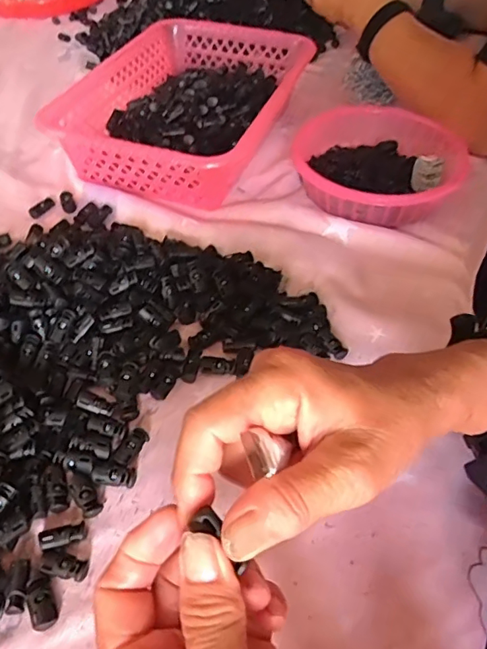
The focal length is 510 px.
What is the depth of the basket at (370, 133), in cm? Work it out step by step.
Edge pixels: (293, 163), (469, 163)
Actual size ~ 18.7 cm
Size in the image = 469 - 293 = 176 px
Depth = focal length * actual size / size in the image = 510 * 18.7 / 176 = 54.2 cm
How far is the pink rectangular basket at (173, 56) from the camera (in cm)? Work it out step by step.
Edge pixels: (38, 112), (281, 112)
Actual size ~ 28.4 cm
Size in the image = 281 - 38 = 243 px
Depth = focal length * actual size / size in the image = 510 * 28.4 / 243 = 59.6 cm
